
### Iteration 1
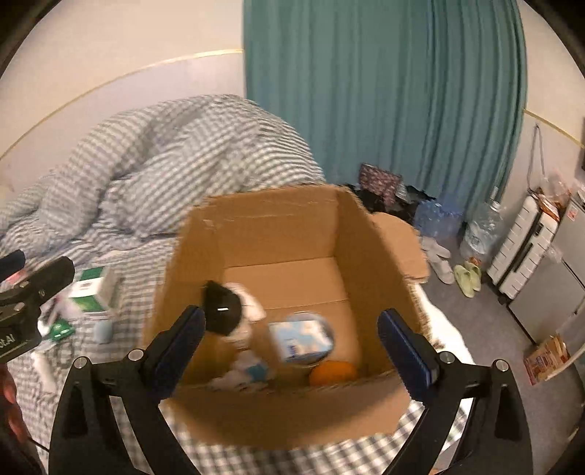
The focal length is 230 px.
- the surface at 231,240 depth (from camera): 38 cm
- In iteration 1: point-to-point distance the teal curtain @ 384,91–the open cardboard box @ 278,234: 170 cm
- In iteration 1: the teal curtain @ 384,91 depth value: 136 cm

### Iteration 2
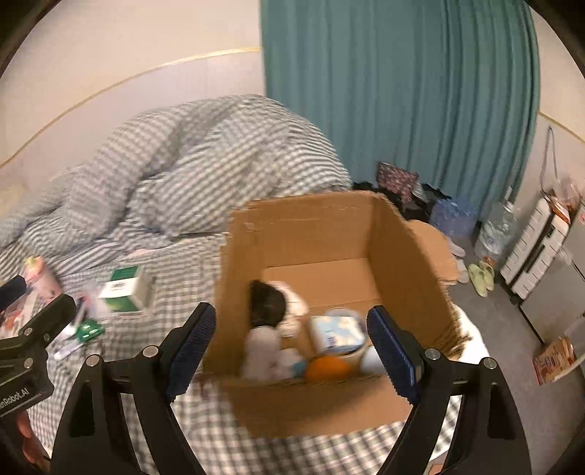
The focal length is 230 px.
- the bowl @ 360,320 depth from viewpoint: 31 cm
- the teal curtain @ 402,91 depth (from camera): 132 cm
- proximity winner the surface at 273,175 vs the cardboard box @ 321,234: The cardboard box @ 321,234

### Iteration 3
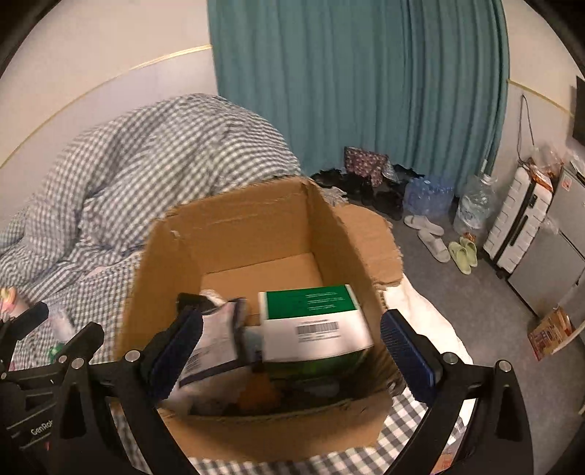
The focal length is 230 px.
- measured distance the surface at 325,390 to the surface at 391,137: 210 cm

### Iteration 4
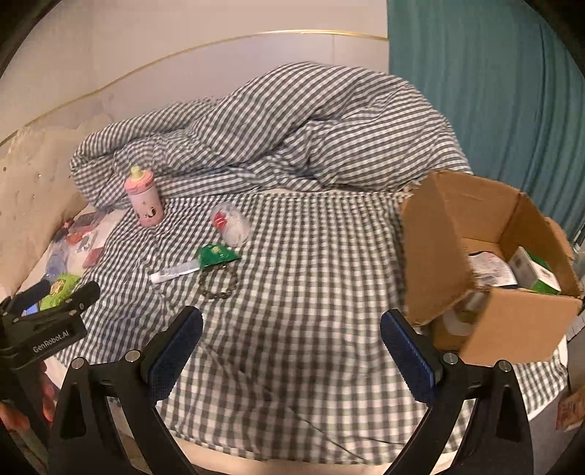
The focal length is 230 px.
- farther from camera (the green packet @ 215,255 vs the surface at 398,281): The green packet @ 215,255
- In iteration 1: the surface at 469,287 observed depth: 106 cm
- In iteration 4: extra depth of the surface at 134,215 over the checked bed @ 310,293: 21 cm
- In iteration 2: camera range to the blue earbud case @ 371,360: 26 cm
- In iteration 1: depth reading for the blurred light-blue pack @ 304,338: 26 cm
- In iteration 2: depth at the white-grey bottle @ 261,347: 25 cm
